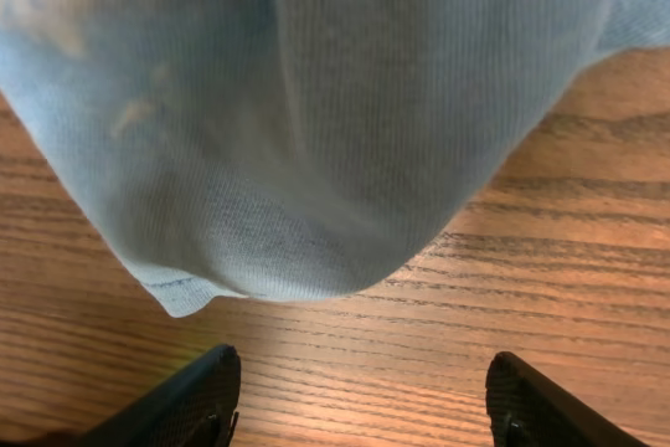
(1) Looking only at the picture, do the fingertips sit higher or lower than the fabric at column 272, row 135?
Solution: lower
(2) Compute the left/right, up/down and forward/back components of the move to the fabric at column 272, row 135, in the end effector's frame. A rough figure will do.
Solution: left by 0.02m, up by 0.05m and forward by 0.02m
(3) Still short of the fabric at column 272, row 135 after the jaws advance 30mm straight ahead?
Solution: no
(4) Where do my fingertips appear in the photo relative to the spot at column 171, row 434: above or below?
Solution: above
